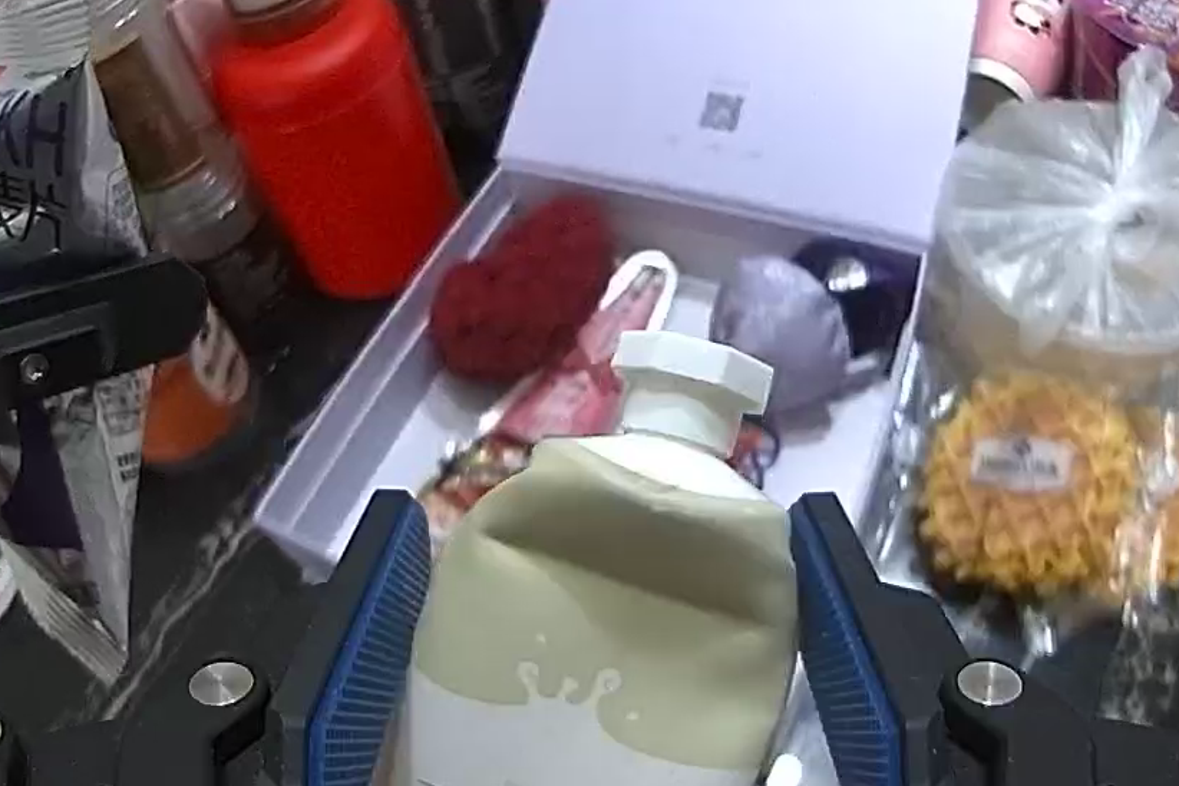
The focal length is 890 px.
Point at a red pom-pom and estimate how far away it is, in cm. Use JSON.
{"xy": [508, 310], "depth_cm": 38.7}
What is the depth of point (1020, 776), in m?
0.061
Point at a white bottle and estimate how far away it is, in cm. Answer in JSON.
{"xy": [604, 653], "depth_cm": 10.0}
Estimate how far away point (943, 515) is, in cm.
31.9
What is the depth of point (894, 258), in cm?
37.2
